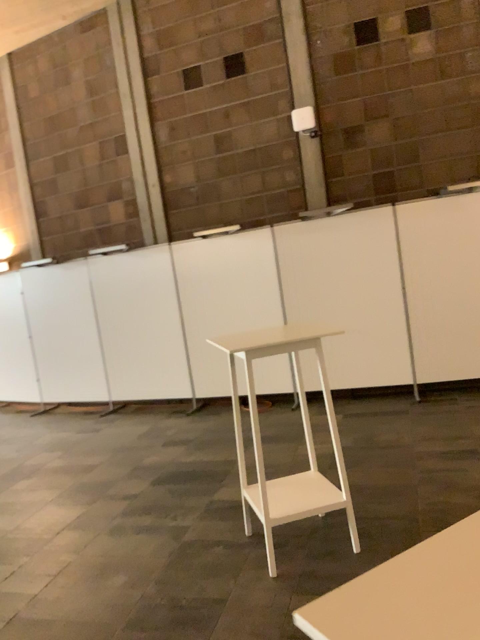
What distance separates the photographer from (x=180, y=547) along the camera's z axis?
3072 millimetres

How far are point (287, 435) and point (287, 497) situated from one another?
1.69m

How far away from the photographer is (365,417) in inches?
190

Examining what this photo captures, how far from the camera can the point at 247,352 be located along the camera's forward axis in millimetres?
2861

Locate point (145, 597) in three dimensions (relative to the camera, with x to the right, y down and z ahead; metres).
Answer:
(-0.46, 1.40, 2.65)

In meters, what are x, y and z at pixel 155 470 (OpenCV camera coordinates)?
(-0.68, 1.27, 4.34)

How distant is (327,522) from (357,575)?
0.57m

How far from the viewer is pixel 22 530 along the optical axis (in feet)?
11.8

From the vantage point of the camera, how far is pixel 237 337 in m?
2.96

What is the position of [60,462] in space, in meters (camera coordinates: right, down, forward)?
(-1.61, 1.35, 4.84)

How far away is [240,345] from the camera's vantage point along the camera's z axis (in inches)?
114

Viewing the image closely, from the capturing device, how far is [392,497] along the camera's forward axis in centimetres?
333

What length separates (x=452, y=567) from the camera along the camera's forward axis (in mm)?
616

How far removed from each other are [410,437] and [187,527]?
1965mm

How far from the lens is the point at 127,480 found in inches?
166

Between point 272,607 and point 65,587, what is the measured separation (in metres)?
1.16
